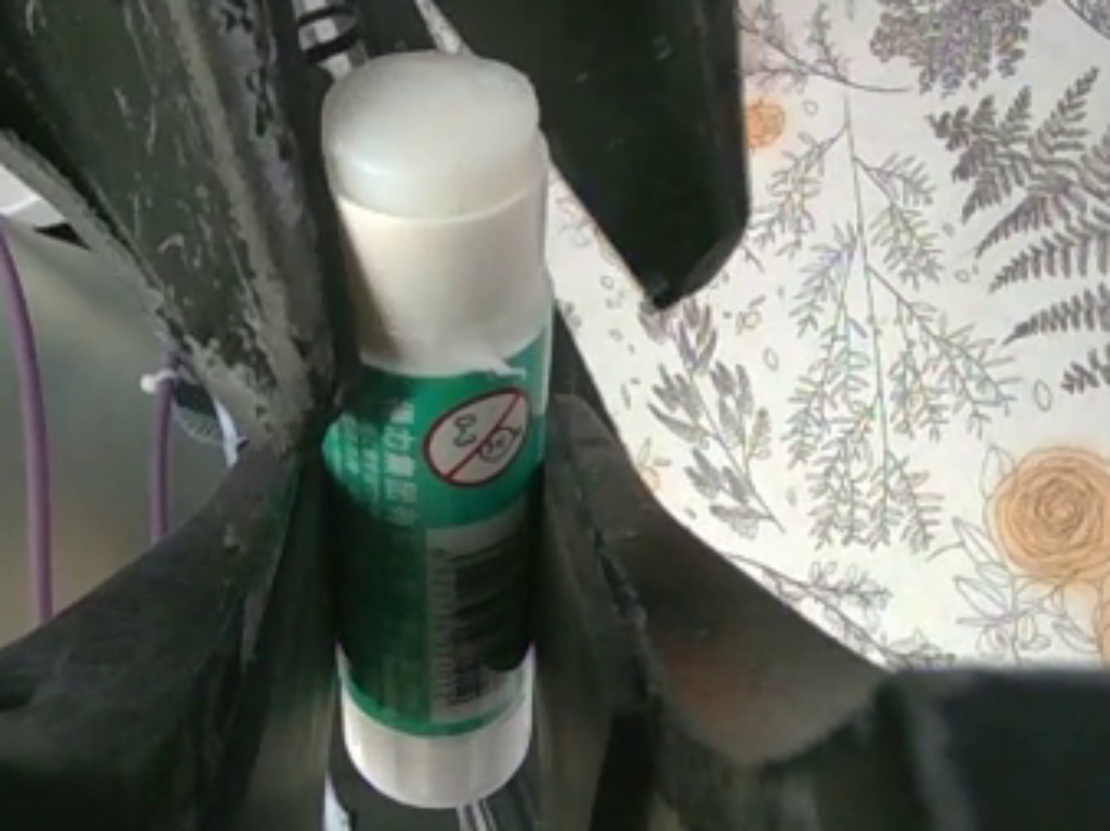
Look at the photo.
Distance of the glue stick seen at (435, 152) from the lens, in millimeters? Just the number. 101
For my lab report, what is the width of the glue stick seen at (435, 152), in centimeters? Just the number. 1.7
